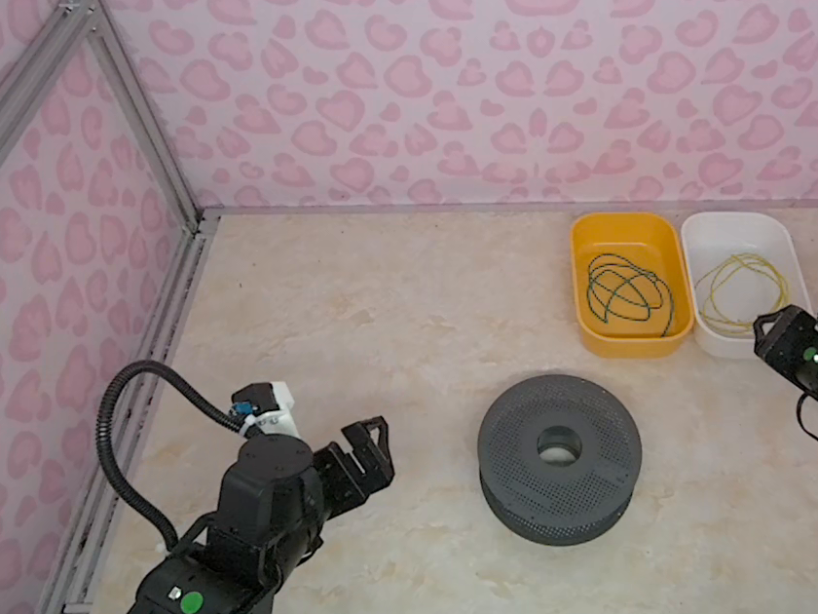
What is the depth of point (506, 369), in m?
1.032
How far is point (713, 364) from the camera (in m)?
1.035
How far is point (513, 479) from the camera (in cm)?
85.7
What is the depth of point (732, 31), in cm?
102.3
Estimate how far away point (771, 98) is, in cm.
111.3
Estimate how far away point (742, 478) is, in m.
0.930
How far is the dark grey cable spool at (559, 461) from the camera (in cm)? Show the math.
Real span ≈ 20.3 cm
Edge pixels: (474, 461), (644, 461)
Apparent span = 644 - 474 = 170 px
Focal length ≈ 730 px
Distance from the camera = focal length * real span / apparent span = 730 * 20.3 / 170 = 87.2 cm
